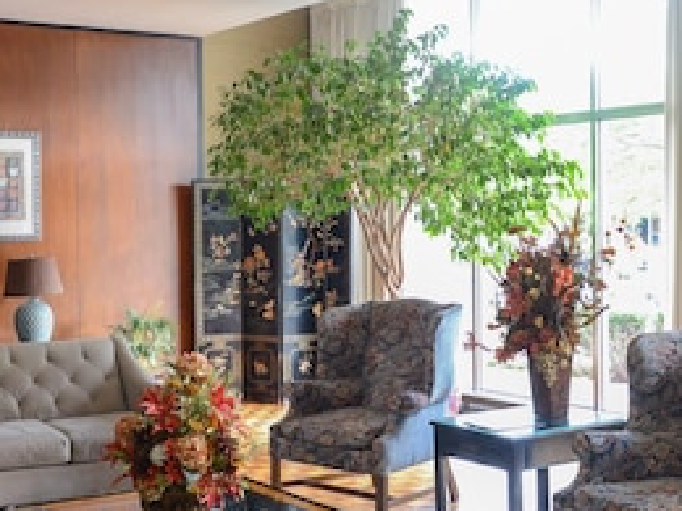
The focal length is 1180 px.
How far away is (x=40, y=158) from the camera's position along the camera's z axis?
862 centimetres

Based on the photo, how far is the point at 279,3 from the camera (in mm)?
7991

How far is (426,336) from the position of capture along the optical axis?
224 inches

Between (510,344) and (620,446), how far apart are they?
0.78 meters

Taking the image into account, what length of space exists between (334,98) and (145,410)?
277 centimetres

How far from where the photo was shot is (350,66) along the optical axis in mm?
6385

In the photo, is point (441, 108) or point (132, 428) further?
point (441, 108)

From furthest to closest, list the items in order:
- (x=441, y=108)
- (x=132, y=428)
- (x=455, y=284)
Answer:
(x=455, y=284) → (x=441, y=108) → (x=132, y=428)

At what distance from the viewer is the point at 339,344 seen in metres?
6.13

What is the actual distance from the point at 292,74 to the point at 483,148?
1175 mm

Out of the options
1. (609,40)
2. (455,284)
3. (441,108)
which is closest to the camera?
(441,108)

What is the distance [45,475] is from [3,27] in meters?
4.12

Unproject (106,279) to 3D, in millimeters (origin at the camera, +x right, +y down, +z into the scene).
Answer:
(-1791, 179, 8921)

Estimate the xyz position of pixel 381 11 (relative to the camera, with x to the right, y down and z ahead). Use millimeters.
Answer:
(309, -1872, 9028)

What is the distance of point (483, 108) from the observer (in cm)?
622

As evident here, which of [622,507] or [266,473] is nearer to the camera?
[622,507]

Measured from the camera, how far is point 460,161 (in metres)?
6.22

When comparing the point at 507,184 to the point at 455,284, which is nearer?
the point at 507,184

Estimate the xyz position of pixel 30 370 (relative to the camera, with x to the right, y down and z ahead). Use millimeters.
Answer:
(-1632, 605, 6131)

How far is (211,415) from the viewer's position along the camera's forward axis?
4.00 m

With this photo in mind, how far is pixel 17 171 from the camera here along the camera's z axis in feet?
27.9

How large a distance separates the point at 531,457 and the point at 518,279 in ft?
2.54

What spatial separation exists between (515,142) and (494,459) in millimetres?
2030
